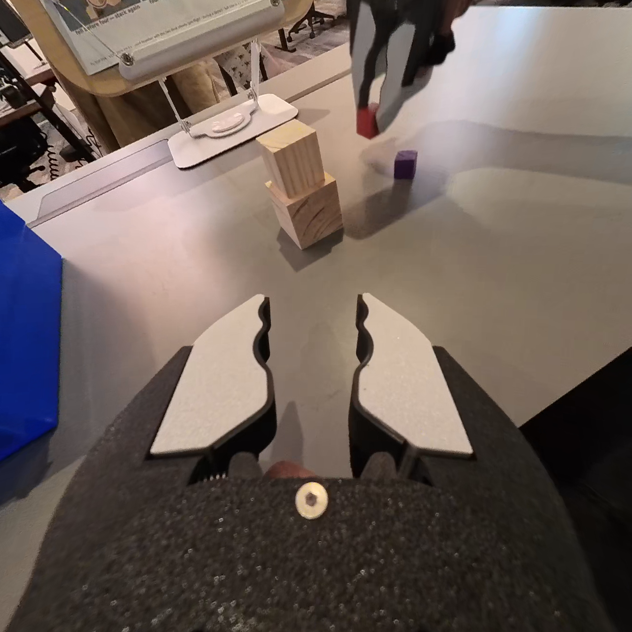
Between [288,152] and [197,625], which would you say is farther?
[288,152]

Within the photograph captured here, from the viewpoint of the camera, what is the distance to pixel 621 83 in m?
0.30

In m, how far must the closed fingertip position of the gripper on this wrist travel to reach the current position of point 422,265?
0.12

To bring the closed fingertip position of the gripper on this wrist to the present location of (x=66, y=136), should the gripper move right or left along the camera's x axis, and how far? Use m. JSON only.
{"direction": "left", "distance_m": 1.665}

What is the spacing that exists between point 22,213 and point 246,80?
2141 mm

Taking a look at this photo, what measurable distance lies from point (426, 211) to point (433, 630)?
0.28 metres

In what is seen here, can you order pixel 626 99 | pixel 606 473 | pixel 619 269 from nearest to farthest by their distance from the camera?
1. pixel 619 269
2. pixel 606 473
3. pixel 626 99

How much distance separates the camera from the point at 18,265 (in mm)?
267

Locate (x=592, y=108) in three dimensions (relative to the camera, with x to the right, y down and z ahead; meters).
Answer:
(0.299, -0.223, 0.286)

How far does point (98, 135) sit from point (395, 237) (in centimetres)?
180.2

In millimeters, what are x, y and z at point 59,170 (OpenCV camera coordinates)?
(-2097, -1194, 2169)

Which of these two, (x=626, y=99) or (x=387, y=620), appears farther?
(x=626, y=99)

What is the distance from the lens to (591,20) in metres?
0.40

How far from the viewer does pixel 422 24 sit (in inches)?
8.58

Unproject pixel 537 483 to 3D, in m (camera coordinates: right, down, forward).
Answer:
(0.046, 0.035, 0.055)

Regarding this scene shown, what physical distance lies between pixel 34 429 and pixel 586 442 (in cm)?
44.2

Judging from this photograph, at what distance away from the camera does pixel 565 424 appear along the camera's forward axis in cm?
22.2

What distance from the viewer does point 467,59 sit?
16.66 inches

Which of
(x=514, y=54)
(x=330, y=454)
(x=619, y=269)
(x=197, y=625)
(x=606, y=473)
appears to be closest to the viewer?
(x=197, y=625)

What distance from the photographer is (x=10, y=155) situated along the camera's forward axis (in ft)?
6.03

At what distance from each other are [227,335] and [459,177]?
294 millimetres

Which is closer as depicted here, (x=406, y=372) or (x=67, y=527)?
(x=67, y=527)

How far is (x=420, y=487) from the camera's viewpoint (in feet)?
0.17

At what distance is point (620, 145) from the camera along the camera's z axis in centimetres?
24.7

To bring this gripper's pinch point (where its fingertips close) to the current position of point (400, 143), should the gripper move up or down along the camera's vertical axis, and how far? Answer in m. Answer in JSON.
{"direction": "up", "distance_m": 0.207}

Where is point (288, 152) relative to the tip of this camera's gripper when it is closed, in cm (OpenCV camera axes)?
(-2.0, -11.6, 6.1)

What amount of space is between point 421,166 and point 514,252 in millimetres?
152
